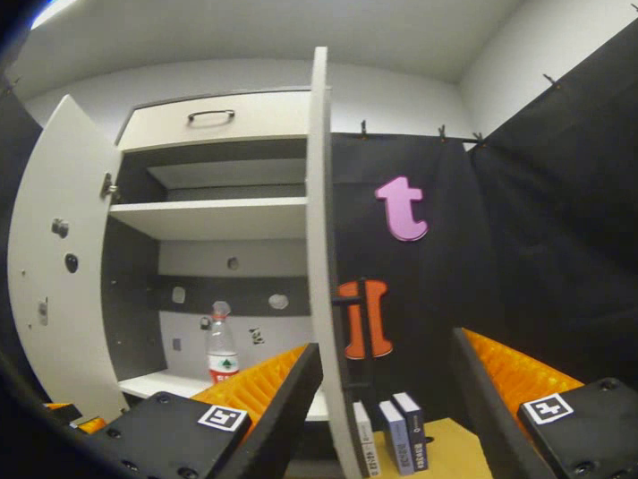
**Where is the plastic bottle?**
The plastic bottle is on a shelf inside the open cabinet.

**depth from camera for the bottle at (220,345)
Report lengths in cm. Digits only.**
52.5

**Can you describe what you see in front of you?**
An open white cabinet with a bottle inside stands beside a black backdrop with decorative letters, with some books on a yellow surface and orange-and-black gripper fingers in the foreground.

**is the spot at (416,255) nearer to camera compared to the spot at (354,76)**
Yes

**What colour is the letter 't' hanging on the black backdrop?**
Pink

